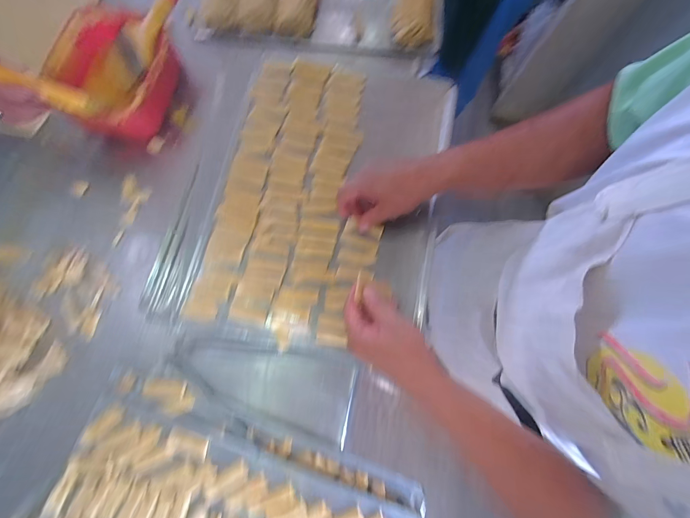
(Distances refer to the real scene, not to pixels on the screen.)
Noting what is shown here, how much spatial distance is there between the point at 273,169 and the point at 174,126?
212 mm

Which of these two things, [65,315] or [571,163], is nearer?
[65,315]

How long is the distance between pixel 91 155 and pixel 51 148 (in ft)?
0.24

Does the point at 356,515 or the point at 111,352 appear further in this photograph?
the point at 111,352

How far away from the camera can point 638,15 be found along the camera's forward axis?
1016 mm

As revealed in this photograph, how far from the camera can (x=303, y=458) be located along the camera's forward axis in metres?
0.40

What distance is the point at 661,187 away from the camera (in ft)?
5.04

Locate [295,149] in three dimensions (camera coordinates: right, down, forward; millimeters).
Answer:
(-77, -168, 465)

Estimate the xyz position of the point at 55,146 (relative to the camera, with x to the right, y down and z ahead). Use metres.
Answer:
(-0.486, -0.190, 0.507)

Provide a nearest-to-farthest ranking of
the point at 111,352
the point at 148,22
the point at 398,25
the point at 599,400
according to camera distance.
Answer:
1. the point at 599,400
2. the point at 111,352
3. the point at 148,22
4. the point at 398,25

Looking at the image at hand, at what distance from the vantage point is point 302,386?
16.37 inches

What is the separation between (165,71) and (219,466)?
57.9cm

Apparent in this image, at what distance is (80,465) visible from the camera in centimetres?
38.3

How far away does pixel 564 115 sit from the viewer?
1363 mm

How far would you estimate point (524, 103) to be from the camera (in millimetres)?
1284

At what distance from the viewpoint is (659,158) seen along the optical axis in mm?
1503

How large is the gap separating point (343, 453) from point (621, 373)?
336 millimetres

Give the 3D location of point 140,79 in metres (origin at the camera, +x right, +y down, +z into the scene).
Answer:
(-0.332, -0.292, 0.490)

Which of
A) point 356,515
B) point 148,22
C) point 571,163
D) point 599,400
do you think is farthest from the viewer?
point 571,163

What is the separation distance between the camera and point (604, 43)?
3.587 feet

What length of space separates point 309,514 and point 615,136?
1919 millimetres

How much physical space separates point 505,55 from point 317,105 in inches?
42.84

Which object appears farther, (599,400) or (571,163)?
(571,163)
